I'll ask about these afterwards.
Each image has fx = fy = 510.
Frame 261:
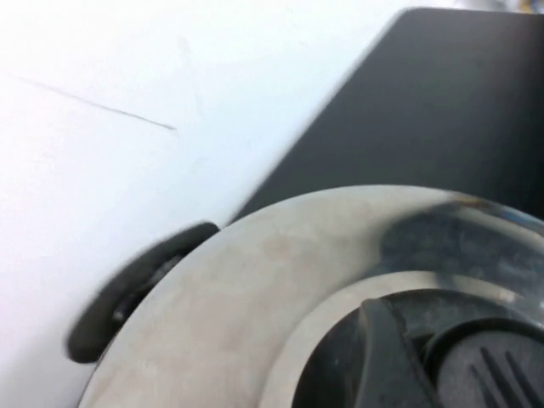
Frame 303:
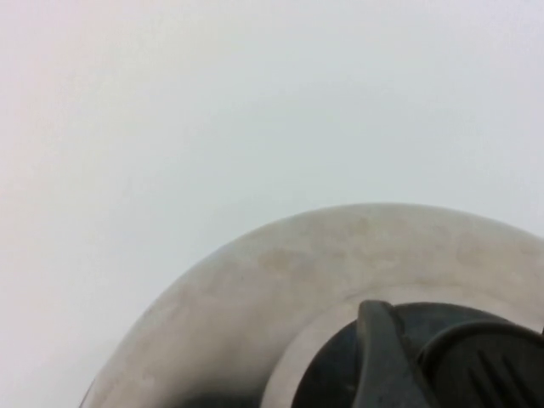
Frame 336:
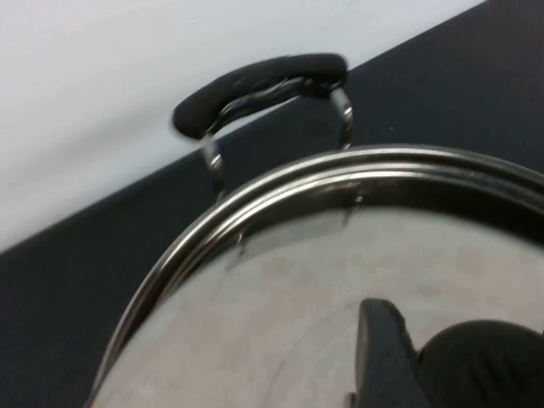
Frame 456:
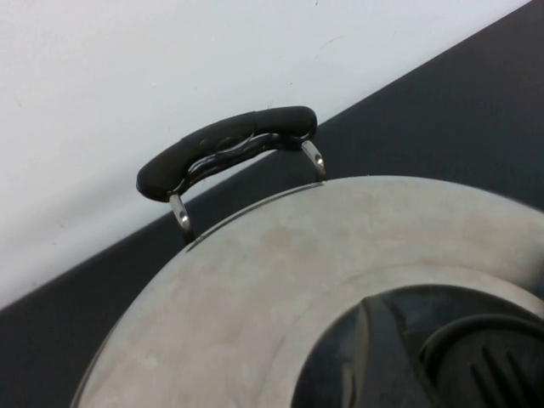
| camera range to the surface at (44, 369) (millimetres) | 339 |
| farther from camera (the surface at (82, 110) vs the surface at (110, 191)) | surface at (110, 191) |
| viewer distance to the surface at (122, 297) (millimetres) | 370 |
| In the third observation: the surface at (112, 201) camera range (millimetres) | 406 |
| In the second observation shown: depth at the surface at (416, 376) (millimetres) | 81 |
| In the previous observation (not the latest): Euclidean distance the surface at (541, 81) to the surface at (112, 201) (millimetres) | 347 |
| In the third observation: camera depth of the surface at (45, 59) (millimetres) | 311 |
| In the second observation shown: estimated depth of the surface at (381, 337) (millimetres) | 92 |
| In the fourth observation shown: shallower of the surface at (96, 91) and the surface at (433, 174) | surface at (96, 91) |
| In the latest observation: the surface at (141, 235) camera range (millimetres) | 407 |
